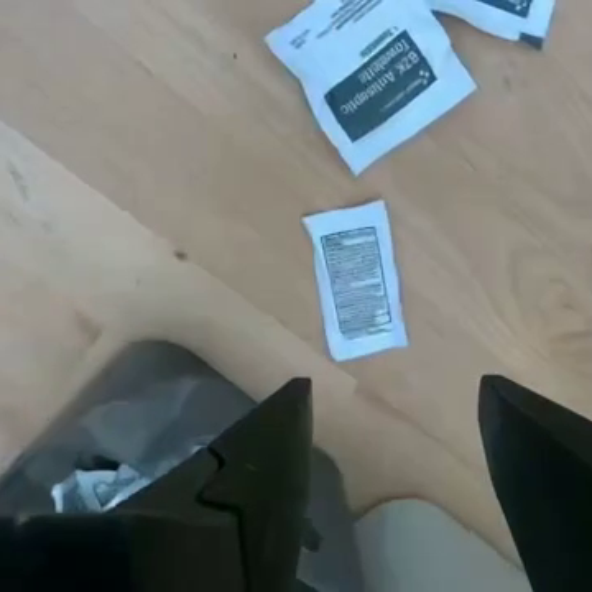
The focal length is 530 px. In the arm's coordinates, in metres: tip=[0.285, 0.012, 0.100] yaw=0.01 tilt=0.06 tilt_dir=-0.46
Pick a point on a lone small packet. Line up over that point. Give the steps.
Lone small packet: pixel (354, 280)
Where the gripper would land: (354, 251)
Offset right in the image ≈ 0.000 m
Offset up in the image ≈ -0.012 m
Image right, in the arm's axes = (cos(yaw), sin(yaw)) = (cos(0.01), sin(0.01)) = (1.000, 0.010)
Image up, in the arm's axes = (-sin(yaw), cos(yaw)) = (-0.010, 1.000)
Move = offset right × image right + offset up × image up = 0.000 × (1.000, 0.010) + (-0.012) × (-0.010, 1.000) = (0.000, -0.012) m
Target = tip + move = (0.285, 0.012) + (0.000, -0.012) = (0.285, 0.000) m
Length of the move = √(0.000² + (-0.012)²) = 0.012 m
Already lined up (within 0.02 m)? 0.012 < 0.02, so yes
